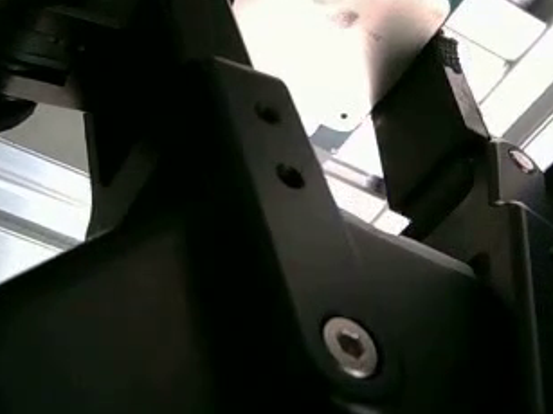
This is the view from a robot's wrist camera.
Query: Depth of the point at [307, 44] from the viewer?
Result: The distance from the camera to the point at [307, 44] is 0.147m.
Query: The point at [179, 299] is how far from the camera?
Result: The range from the camera to the point at [179, 299] is 0.074m.
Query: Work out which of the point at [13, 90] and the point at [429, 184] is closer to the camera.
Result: In this photo, of the point at [13, 90] and the point at [429, 184], the one closer to the camera is the point at [13, 90].
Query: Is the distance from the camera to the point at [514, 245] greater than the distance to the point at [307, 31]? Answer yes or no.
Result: no
